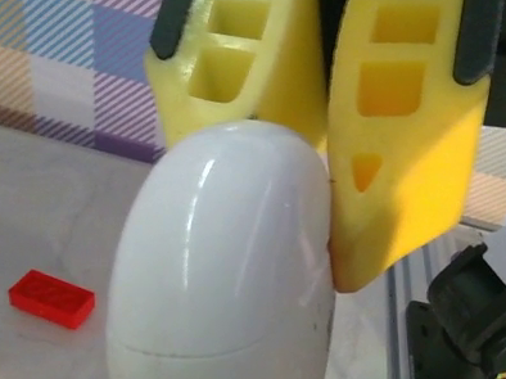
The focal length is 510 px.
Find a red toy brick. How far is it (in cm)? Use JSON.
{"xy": [44, 296], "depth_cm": 43.7}
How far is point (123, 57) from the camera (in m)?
0.659
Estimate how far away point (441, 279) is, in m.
0.430
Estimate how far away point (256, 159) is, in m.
0.061
